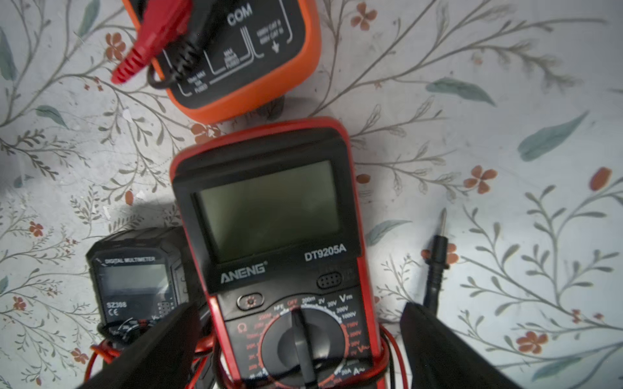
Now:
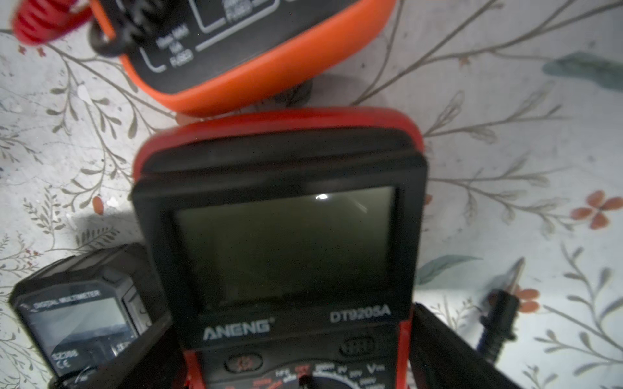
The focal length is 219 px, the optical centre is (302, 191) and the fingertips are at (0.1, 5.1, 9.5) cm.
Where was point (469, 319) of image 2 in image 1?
[411, 272]
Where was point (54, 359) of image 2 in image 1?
[107, 306]
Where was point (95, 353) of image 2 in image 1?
[140, 307]
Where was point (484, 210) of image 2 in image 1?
[407, 184]
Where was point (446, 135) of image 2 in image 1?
[373, 133]
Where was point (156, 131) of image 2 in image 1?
[177, 140]
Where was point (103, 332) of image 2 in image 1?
[150, 291]
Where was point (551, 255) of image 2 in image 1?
[458, 215]
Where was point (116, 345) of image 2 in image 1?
[157, 303]
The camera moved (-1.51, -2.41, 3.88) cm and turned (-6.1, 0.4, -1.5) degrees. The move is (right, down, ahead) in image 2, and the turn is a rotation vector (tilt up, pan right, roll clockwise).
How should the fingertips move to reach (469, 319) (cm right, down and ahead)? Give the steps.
In image 1: (411, 272)
Lens distortion: small
Corrected for the turn = (411, 272) rotated by (6.1, -0.4, 1.5) degrees = (404, 249)
Shift in y = 249 − 319 = -70 px
Pixels from centre = 249 − 191 = 58 px
Depth = (focal length × move down − pixels from centre × move ahead) / shift = (219 × (-2.41) − 58 × 3.88) / (-70) = (-527.79 − 225.04) / (-70) = -752.83 / (-70) = 10.8 cm
Right of the camera ≈ 8.3 cm
Down from the camera ≈ 5.9 cm
Offset = (right, down, depth) − fingertips = (8.3, 5.9, 10.8) − (0.1, 5.1, 9.5) = (8.2, 0.8, 1.3) cm
Would closing now pinch that exact spot? no
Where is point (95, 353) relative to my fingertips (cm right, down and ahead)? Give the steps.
In image 1: (140, 307)
Lens distortion: small
Corrected for the turn = (140, 307) rotated by (6.1, -0.4, 1.5) degrees = (143, 275)
Shift in y = 275 − 353 = -78 px
Pixels from centre = 275 − 191 = 84 px
Depth = (focal length × move down − pixels from centre × move ahead) / shift = (219 × (-2.41) − 84 × 3.88) / (-78) = (-527.79 − 325.92) / (-78) = -853.71 / (-78) = 10.9 cm
Right of the camera ≈ -10.3 cm
Down from the camera ≈ 7.6 cm
Offset = (right, down, depth) − fingertips = (-10.3, 7.6, 10.9) − (0.1, 5.1, 9.5) = (-10.4, 2.5, 1.4) cm
Would closing now pinch that exact spot? no
